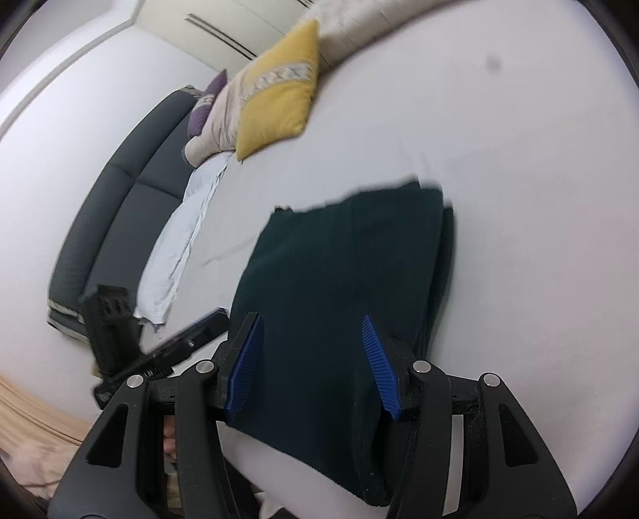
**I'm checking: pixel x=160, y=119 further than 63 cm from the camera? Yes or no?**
yes

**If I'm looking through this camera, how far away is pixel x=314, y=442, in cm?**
15.6 cm

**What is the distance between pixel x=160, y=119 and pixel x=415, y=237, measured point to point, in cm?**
189.3 cm

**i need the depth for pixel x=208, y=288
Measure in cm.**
55.5 cm

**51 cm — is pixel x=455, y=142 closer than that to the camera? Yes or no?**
yes

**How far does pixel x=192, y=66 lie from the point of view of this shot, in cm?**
165.5 cm

